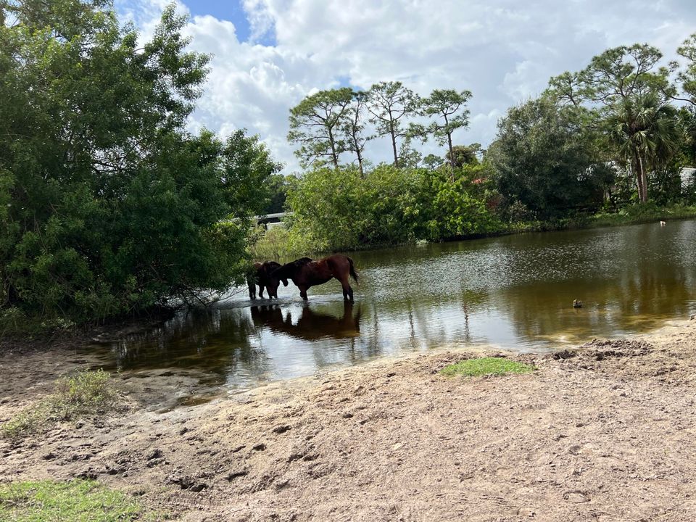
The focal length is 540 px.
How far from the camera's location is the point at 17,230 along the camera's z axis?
11398 mm

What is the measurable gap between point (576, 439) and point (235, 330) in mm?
10010

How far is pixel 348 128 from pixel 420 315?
4133 centimetres

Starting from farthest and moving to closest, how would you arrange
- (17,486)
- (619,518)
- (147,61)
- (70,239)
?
1. (147,61)
2. (70,239)
3. (17,486)
4. (619,518)

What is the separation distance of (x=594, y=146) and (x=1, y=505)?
47983mm

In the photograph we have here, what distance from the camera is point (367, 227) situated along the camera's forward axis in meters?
40.1

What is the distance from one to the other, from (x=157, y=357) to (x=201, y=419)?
4708mm

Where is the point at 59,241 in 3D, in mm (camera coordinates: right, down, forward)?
(-6241, -431, 11750)

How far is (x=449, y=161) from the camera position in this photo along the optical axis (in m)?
52.3

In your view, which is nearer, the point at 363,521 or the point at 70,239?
the point at 363,521

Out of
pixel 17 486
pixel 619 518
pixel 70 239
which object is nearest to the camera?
pixel 619 518

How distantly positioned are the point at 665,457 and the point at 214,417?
4.61m

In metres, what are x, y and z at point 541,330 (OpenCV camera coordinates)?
(3.61, 1.29, 10.16)

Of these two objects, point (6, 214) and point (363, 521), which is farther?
point (6, 214)

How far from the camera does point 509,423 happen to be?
4812 millimetres

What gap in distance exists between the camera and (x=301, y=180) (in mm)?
41594

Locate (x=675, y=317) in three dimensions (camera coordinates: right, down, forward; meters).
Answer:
(6.22, 1.07, 10.34)

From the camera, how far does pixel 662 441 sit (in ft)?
13.7

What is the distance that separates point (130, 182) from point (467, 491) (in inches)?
453

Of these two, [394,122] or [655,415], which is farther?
[394,122]

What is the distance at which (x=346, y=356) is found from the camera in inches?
377

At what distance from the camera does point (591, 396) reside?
5324mm

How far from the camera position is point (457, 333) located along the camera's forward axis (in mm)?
10516
